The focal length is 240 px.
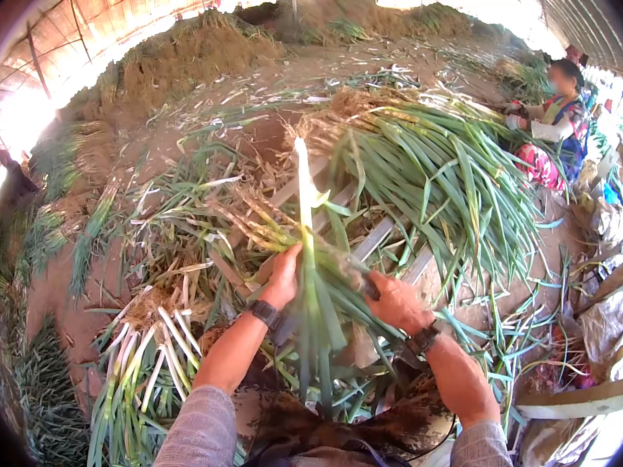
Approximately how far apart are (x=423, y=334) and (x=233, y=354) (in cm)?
33.1

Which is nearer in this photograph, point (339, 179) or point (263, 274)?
point (263, 274)

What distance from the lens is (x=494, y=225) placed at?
0.582 meters

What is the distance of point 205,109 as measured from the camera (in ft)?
5.859

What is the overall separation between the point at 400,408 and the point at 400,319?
0.705 feet

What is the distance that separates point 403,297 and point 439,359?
0.138 meters

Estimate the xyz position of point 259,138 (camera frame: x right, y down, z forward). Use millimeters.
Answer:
(-351, -636, 1490)

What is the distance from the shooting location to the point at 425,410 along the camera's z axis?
32.7cm

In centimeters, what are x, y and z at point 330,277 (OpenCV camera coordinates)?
(4.9, 11.4, 60.7)

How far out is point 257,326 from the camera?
1.375 feet

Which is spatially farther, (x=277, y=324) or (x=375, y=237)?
(x=375, y=237)

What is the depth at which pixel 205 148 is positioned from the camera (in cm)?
146.5

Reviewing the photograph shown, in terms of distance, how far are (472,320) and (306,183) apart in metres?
0.908

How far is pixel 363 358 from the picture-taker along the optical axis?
1.722 feet

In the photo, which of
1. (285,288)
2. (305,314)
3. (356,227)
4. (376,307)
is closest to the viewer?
(376,307)

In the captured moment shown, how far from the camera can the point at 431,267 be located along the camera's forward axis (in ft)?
3.137

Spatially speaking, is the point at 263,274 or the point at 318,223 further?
the point at 318,223

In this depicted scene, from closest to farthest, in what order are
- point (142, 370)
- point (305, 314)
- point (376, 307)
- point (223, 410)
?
point (223, 410) → point (376, 307) → point (305, 314) → point (142, 370)

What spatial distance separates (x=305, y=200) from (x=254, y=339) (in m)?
0.332

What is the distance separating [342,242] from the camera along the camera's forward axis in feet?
2.300

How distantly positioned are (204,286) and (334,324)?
0.678 m

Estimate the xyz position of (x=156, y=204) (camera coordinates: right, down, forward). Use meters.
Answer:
(-0.997, -0.186, 1.293)

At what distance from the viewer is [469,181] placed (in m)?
0.550
